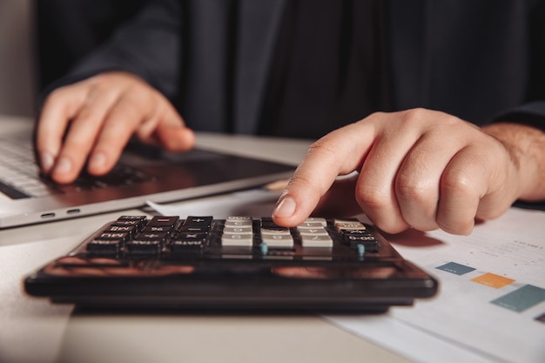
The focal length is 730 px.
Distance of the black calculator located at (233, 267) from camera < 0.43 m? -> Yes.
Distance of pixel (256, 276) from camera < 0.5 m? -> Yes.
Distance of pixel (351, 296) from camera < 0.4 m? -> Yes.
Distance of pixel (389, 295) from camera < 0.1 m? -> No.
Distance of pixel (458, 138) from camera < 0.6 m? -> Yes.
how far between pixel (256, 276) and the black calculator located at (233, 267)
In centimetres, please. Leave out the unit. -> 1.1
